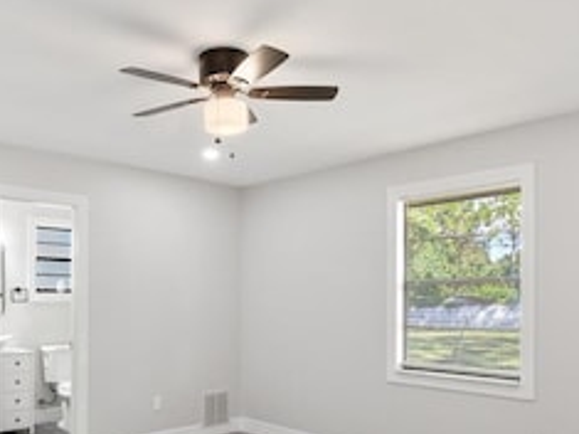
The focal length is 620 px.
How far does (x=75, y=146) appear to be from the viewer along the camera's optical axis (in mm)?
4805

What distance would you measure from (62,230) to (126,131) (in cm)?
276

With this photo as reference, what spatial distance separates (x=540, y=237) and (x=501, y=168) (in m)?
0.56

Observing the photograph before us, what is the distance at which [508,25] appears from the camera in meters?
2.88

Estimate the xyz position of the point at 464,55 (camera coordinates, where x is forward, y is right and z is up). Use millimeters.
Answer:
(3201, 837, 783)

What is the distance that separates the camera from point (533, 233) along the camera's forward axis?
14.2 ft

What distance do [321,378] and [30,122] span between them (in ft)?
10.7

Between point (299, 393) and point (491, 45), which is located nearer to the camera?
point (491, 45)

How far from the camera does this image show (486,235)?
471 cm

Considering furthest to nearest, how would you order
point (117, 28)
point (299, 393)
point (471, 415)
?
point (299, 393) → point (471, 415) → point (117, 28)

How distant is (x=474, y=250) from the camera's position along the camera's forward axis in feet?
15.7

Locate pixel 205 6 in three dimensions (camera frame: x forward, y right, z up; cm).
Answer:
(254, -36, 85)

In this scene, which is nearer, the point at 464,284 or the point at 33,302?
the point at 464,284

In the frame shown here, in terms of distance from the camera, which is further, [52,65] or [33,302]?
[33,302]

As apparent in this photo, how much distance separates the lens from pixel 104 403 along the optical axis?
5.10m

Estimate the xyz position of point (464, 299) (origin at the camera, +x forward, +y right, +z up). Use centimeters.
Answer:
(478, 128, -63)

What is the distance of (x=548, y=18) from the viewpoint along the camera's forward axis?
282 cm

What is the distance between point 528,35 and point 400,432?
10.4 ft

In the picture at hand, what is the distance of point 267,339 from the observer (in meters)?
6.04

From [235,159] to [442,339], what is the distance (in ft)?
7.25

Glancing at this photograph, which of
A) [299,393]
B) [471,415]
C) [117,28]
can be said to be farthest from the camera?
[299,393]

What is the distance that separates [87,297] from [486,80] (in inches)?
135

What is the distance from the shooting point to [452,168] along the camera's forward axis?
4812 mm
